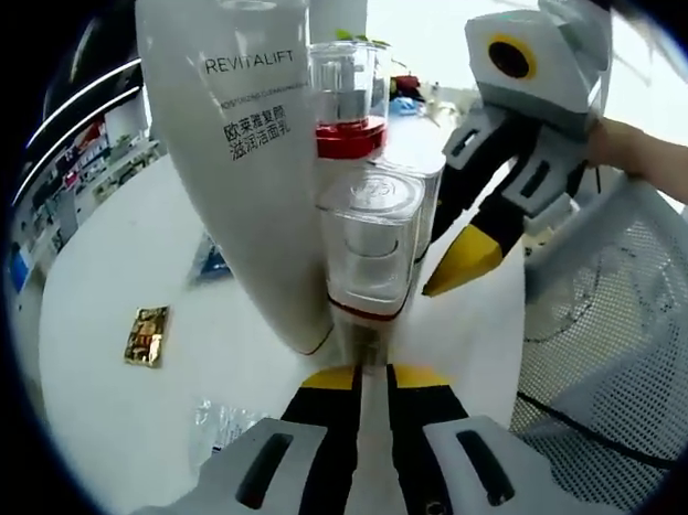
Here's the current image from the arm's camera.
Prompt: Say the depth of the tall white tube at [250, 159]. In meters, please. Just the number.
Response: 0.05

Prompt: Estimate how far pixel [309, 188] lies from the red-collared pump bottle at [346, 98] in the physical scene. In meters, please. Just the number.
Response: 0.04

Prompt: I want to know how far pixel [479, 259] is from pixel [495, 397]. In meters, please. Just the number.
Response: 0.10

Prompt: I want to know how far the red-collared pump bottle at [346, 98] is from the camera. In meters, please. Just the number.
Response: 0.07

